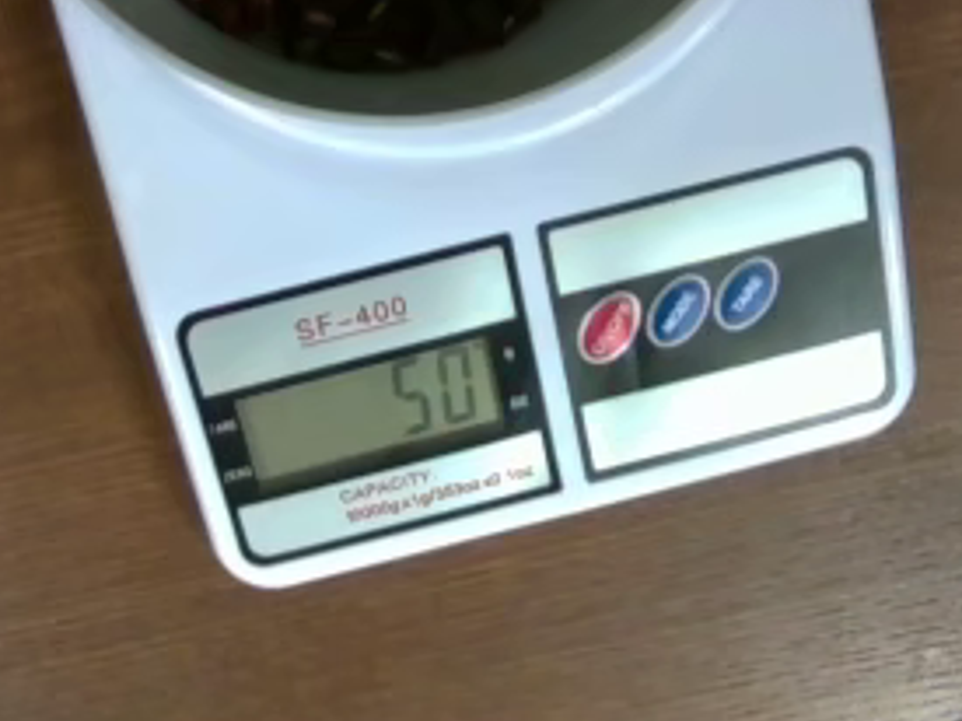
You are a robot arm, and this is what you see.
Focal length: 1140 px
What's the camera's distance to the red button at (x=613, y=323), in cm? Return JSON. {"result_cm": 23.1}
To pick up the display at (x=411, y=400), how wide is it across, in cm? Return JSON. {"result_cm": 1.8}
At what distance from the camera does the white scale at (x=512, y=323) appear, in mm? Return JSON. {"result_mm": 229}
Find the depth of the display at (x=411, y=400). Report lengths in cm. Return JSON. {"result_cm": 23.1}
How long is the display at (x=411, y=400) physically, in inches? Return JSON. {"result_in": 2.0}
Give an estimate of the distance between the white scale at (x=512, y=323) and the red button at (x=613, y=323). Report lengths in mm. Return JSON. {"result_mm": 21}
